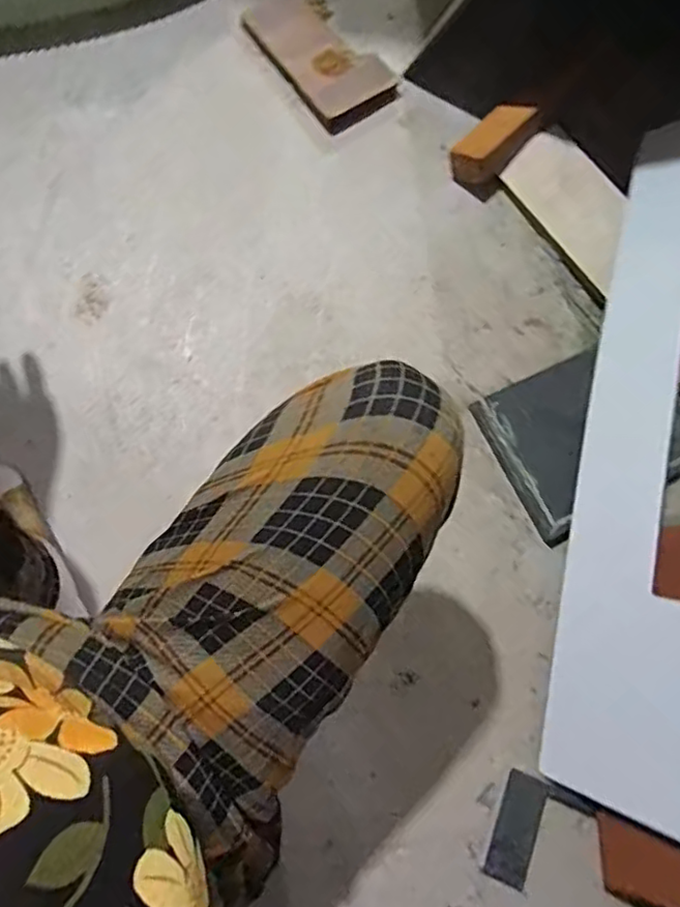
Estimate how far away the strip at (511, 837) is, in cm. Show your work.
Edges: (530, 775), (501, 883)
Real size ≈ 11.9 cm
Size in pixels = sqrt((530 - 501)^2 + (883 - 775)^2) = 112 px
Focal length ≈ 630 px
Distance from the camera = focal length * real size / size in pixels = 630 * 11.9 / 112 = 66.9 cm
